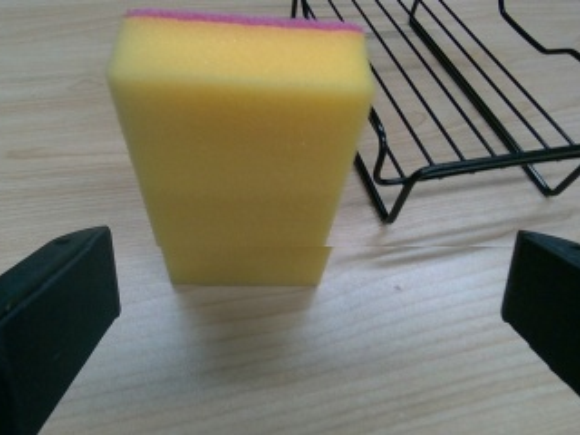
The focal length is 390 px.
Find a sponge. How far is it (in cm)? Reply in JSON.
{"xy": [240, 136], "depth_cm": 11.2}
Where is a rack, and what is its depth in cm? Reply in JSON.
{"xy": [484, 100], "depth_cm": 28.1}
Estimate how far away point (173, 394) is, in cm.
15.6
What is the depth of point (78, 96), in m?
0.250
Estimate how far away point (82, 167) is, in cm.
21.7
